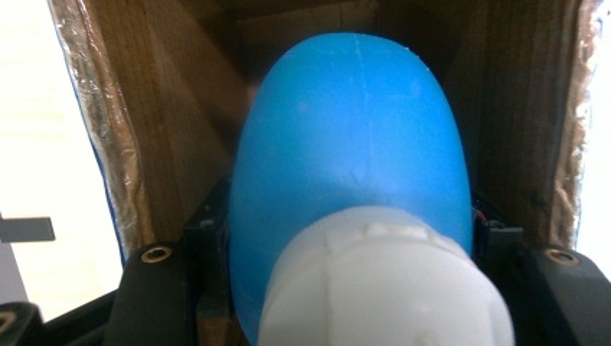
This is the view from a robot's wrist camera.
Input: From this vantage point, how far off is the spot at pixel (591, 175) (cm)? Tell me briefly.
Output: Looks like 23.3 centimetres.
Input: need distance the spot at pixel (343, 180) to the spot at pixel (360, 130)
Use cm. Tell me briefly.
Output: Around 1.2 centimetres, point to point.
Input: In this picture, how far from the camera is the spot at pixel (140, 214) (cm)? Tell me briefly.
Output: 6.3 centimetres, roughly.
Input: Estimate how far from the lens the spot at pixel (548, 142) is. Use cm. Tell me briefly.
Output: Around 6.7 centimetres.
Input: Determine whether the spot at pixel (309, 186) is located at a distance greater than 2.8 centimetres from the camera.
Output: Yes.
